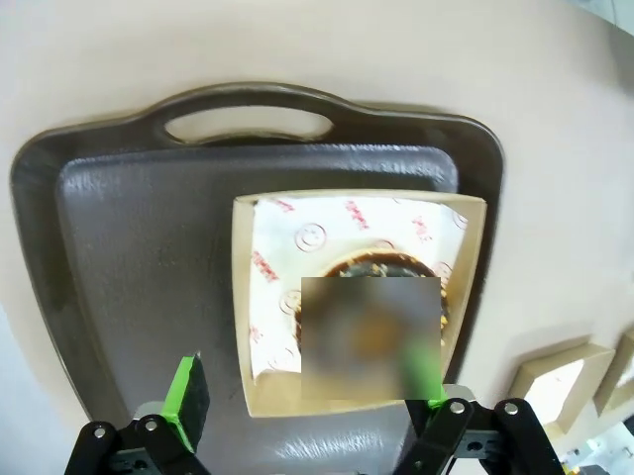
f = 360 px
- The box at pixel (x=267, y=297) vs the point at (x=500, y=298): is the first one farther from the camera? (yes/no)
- No
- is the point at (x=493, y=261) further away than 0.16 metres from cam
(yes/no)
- Yes
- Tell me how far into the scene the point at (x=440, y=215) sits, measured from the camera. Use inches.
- 8.2 inches
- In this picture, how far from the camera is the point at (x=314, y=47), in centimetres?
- 17.6 centimetres
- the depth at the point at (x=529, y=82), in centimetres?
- 19.5 centimetres
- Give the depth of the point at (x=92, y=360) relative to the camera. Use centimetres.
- 22.3 centimetres
